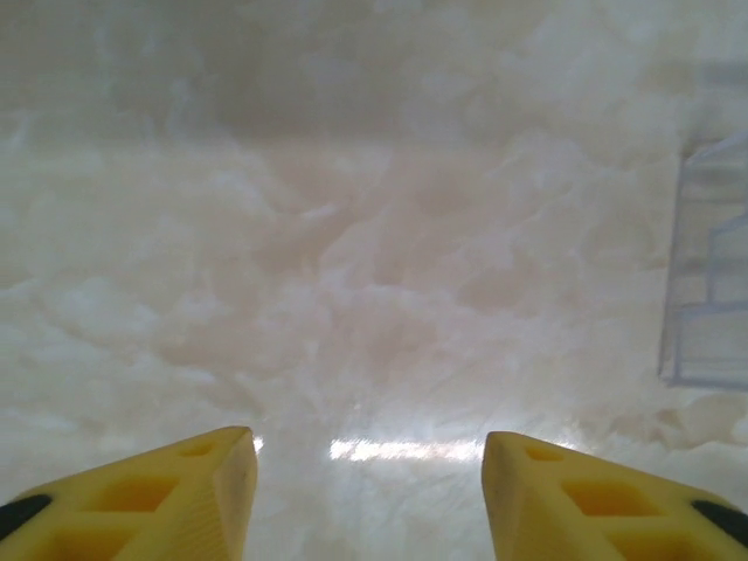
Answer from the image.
What lateral offset do the fingertips have to make up to be aligned with the tray at pixel (713,292) (cm)?
=> Right: 14.3 cm.
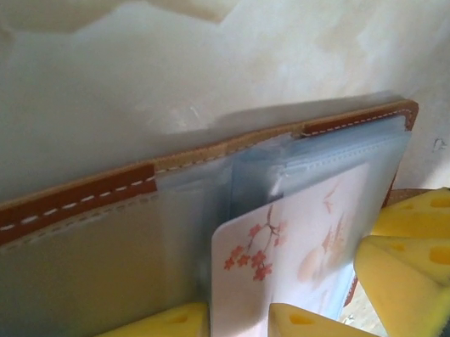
What lateral offset do the fingertips have to make up to be aligned with the credit card at pixel (288,232) (cm)?
=> Right: 1.2 cm.
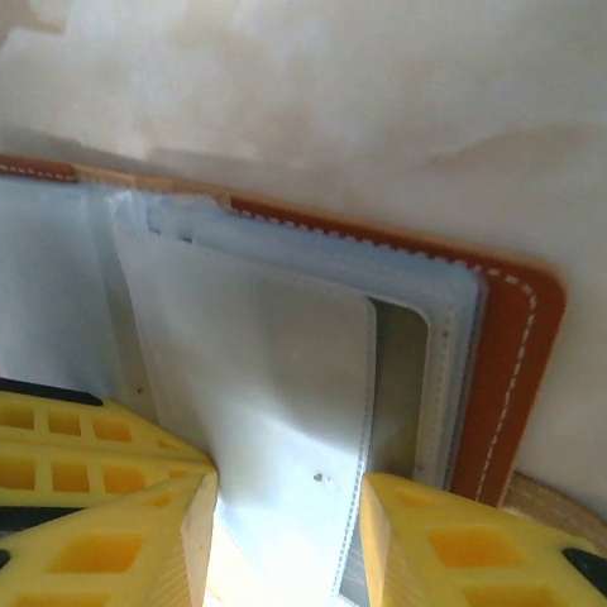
What lateral offset do the fingertips have to make up to be aligned with the pale stitched leaf at pixel (258,367) (cm)?
=> Left: 0.6 cm.
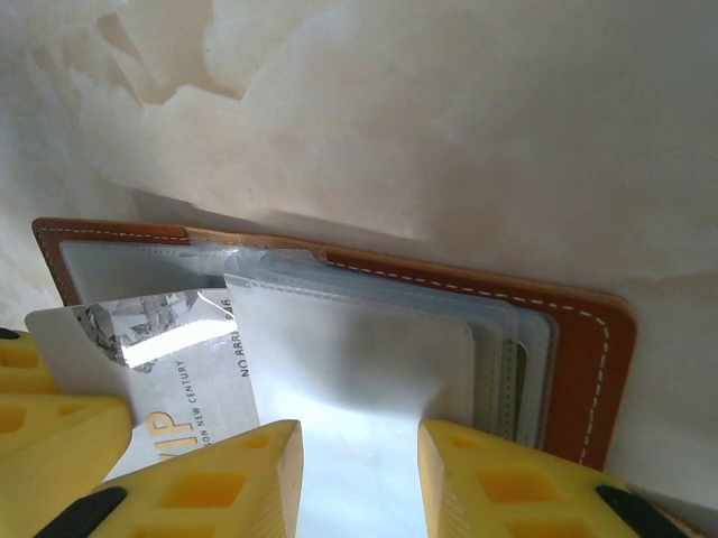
What lateral offset do the fingertips have to make up to be aligned with the card holder at pixel (583,348) (cm)?
=> Right: 3.7 cm.
